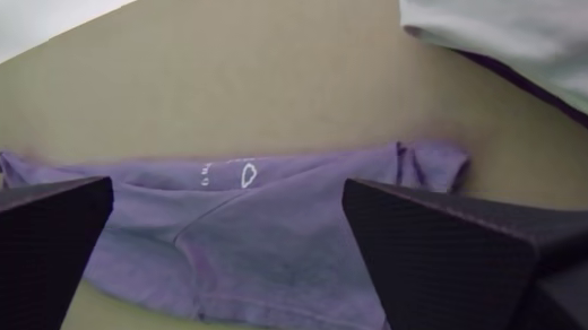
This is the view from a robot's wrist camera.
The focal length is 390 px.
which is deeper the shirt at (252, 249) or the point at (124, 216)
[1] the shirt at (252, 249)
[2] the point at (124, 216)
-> 2
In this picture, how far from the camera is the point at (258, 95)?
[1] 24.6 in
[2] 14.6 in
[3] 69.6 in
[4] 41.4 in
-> 2
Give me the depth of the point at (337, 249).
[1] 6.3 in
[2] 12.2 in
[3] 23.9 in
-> 2
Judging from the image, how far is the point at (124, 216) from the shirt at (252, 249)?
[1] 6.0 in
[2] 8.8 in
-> 1
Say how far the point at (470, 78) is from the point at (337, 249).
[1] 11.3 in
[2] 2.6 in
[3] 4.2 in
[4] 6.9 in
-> 4
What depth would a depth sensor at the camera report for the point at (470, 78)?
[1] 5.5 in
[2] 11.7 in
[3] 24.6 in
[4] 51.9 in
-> 2
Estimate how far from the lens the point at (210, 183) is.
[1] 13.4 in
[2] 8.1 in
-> 1
